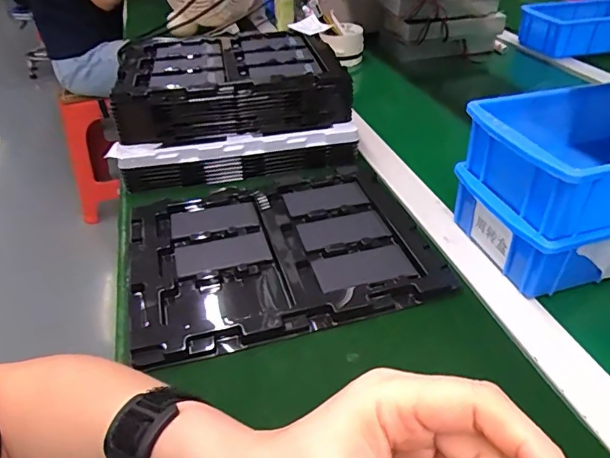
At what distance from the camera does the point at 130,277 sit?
428 mm

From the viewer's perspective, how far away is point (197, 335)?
37.0 centimetres

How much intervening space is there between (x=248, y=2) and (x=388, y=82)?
351mm

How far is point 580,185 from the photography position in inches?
12.97

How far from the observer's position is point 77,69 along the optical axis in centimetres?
143.5

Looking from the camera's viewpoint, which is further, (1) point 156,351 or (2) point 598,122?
(2) point 598,122

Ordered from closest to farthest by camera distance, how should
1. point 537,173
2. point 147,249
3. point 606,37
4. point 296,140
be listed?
point 537,173
point 147,249
point 296,140
point 606,37

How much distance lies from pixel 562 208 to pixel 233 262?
0.907 feet

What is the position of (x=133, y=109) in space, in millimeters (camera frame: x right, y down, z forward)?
(-192, -133, 527)

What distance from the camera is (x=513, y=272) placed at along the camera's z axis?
0.407 m

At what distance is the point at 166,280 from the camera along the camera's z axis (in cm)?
42.2

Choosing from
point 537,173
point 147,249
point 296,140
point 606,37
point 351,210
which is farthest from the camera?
point 606,37

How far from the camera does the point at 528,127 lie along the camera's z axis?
46.3 cm

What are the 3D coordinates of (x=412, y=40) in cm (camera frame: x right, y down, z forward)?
(19.6, -34.4, 86.1)

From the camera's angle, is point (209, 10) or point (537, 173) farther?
point (209, 10)

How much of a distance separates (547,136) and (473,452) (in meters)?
0.395

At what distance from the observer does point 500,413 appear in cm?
15.9

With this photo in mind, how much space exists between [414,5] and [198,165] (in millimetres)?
539

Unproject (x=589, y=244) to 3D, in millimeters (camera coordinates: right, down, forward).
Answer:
(223, 12, 369)

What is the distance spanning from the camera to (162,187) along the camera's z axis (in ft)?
1.841

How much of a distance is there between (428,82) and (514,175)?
0.597m

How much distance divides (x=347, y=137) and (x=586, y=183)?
0.981 ft

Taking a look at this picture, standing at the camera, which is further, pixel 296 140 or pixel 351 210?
pixel 296 140
